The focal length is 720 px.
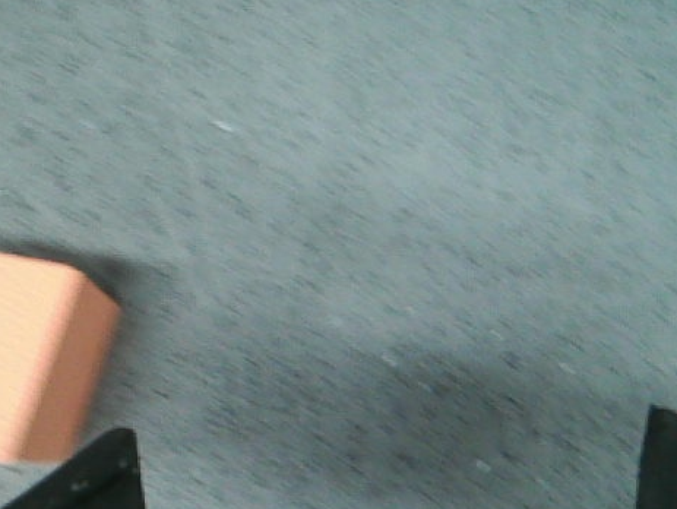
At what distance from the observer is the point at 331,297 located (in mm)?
288

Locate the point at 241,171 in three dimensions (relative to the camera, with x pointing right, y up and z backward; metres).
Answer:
(-0.039, 0.034, -0.299)

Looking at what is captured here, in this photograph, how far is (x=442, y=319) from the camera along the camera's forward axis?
0.29 m

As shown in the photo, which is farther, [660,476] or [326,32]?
[326,32]

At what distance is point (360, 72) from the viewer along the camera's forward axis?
319 millimetres

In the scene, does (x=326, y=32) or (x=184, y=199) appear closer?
(x=184, y=199)

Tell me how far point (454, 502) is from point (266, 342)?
0.309 feet

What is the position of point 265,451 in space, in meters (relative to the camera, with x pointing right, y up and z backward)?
(-0.027, -0.073, -0.269)

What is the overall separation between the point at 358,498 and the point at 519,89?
7.52 inches

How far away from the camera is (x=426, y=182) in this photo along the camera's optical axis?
30.8 cm

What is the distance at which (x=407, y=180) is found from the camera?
0.31m

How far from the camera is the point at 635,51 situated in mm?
340

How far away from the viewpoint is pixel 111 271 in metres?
0.28

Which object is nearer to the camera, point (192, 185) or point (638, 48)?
point (192, 185)

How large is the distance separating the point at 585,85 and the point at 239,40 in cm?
15.8

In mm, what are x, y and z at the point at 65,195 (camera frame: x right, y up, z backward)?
(-105, 23, -288)

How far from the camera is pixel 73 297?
219mm

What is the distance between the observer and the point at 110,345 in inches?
10.76

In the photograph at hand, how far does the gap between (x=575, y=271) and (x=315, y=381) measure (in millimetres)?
121

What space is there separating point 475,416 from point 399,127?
0.13m

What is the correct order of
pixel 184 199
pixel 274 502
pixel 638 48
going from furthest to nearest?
1. pixel 638 48
2. pixel 184 199
3. pixel 274 502

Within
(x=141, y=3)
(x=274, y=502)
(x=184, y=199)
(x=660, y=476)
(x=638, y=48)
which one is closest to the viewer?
(x=660, y=476)

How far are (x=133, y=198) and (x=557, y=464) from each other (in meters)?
0.20
